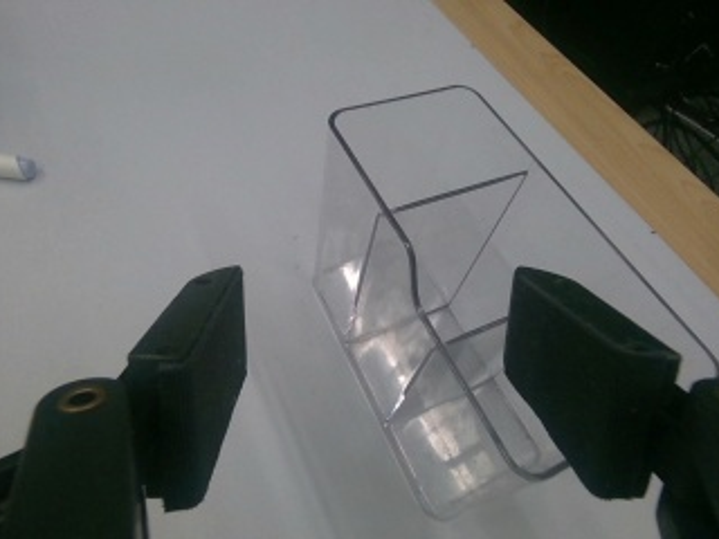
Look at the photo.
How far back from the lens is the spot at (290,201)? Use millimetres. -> approx. 279 mm
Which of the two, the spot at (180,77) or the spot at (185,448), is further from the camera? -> the spot at (180,77)
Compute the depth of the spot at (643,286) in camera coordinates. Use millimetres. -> approx. 153 mm
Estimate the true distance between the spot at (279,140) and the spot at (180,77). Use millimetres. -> approx. 89 mm
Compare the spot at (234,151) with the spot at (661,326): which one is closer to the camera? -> the spot at (661,326)
